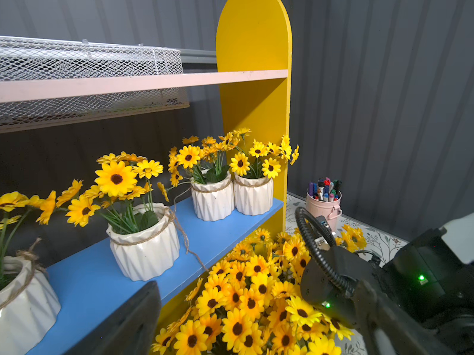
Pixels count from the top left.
In this image, should the gripper shift left or right to narrow the gap between itself and the twine near (26, 254)?
Answer:
left
In which horizontal direction must the blue board near (89, 282) be translated to be centred in the frame?
Answer:
right
Reply with right or left: which side of the twine near (26, 254) is the sunflower pot near (147, 250) on in the image?
Answer:
right
Would a 0.09 metres advance along the gripper axis move the fingertips beyond the level of the sunflower pot near (147, 250)? (yes/no)
Answer:
no
After a forward step of 0.2 metres, would the gripper's fingertips sit short of the blue board near (89, 282)? (yes/no)
Answer:
no
